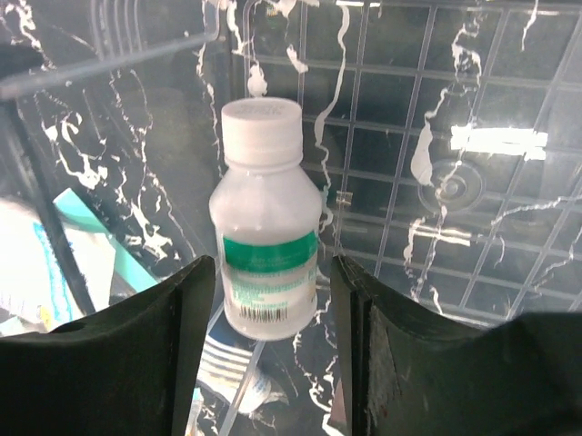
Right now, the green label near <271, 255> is 0.8 inches from the gripper tips.
